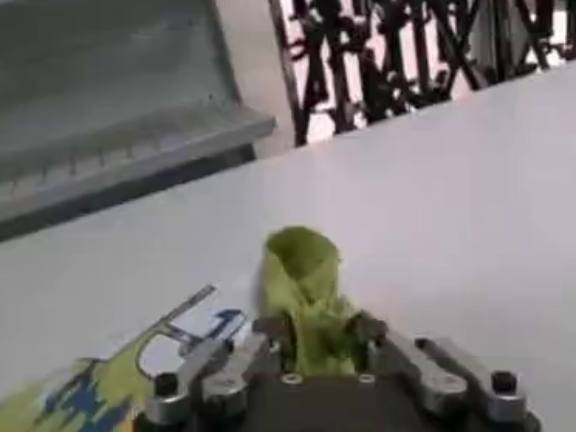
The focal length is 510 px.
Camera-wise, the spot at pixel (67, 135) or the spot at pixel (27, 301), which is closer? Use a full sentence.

Measured from the camera, the closer of the spot at pixel (67, 135) and the spot at pixel (27, 301) is the spot at pixel (27, 301).

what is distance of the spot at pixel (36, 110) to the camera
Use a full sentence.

The range from the camera to the spot at pixel (36, 110) is 1.24 m.

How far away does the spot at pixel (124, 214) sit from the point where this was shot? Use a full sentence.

From the lens, the spot at pixel (124, 214) is about 0.55 m away.

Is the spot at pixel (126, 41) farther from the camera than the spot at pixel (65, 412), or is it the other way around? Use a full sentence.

Comparing the spot at pixel (126, 41) with the spot at pixel (65, 412), the object at greater depth is the spot at pixel (126, 41).

